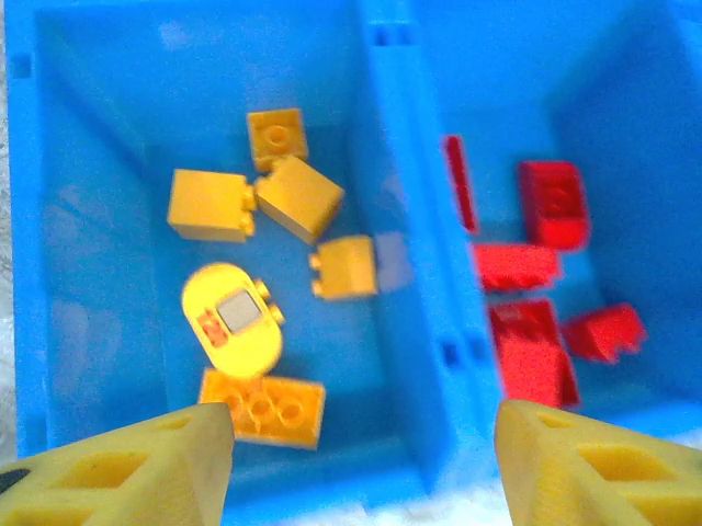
**Question:** If the orange-yellow brick at pixel (276, 411) were removed, would the number of items to the right of the gripper, from the camera's view, go down?
1) no 2) yes
**Answer:** 1) no

**Question:** If the yellow brick at pixel (213, 203) must leave the photo by the nearest side, which way does it travel, right or left?
1) left 2) right
**Answer:** 1) left

